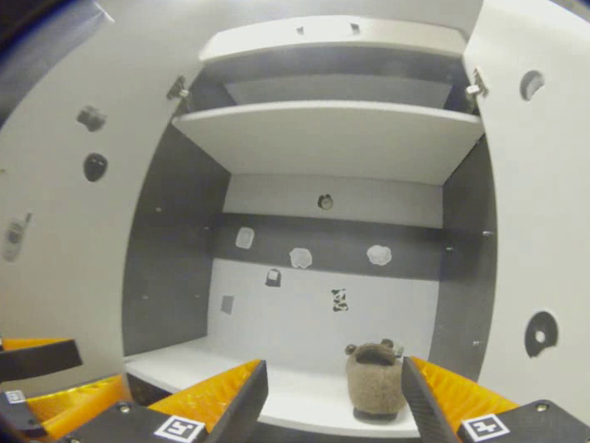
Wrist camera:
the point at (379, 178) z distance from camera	57 cm
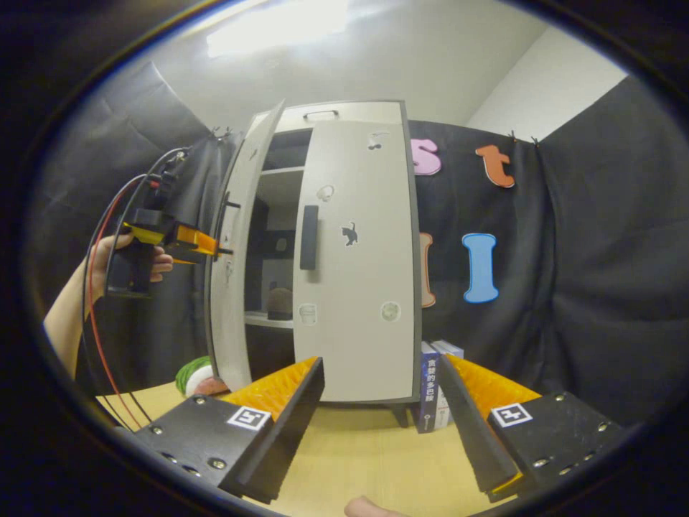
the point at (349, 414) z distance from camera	51 cm
